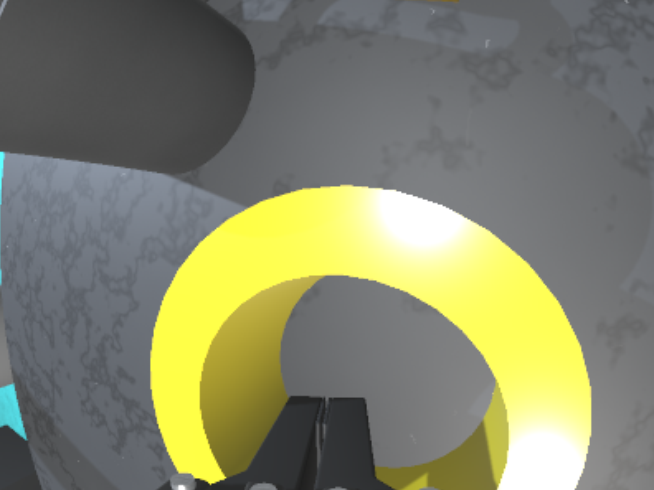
> Determine the left-right offset of the mug from the fingertips.
A) 5.3 cm to the right
B) 5.3 cm to the left
B) 5.3 cm to the left
> Specify the displacement of the fingertips to the roll of tape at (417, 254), resolved along the gripper's left-right, up-down and forward-back axes.
A) 2.1 cm to the right; 5.0 cm down; 3.0 cm back
B) 2.1 cm to the left; 5.0 cm down; 3.0 cm back
C) 2.1 cm to the left; 5.0 cm up; 3.0 cm back
D) 2.1 cm to the right; 5.0 cm up; 3.0 cm back
D) 2.1 cm to the right; 5.0 cm up; 3.0 cm back
> Which horizontal and vertical shift centers the end effector on the spot at (5, 276)?
A) 23.8 cm to the left; 3.4 cm up
B) 23.8 cm to the left; 3.4 cm down
C) 23.8 cm to the right; 3.4 cm down
D) 23.8 cm to the right; 3.4 cm up
A) 23.8 cm to the left; 3.4 cm up
> Give me the fingertip distance to the spot at (35, 167).
A) 38.7 cm
B) 22.6 cm
C) 113.8 cm
D) 66.4 cm
B) 22.6 cm
> How big is the sideways gap from the hand to the spot at (420, 467), and which way?
A) 3.1 cm to the right
B) 3.1 cm to the left
A) 3.1 cm to the right
> What's the approach-axis offset to the spot at (5, 276) from the fingertips?
A) 8.8 cm
B) 4.3 cm
A) 8.8 cm
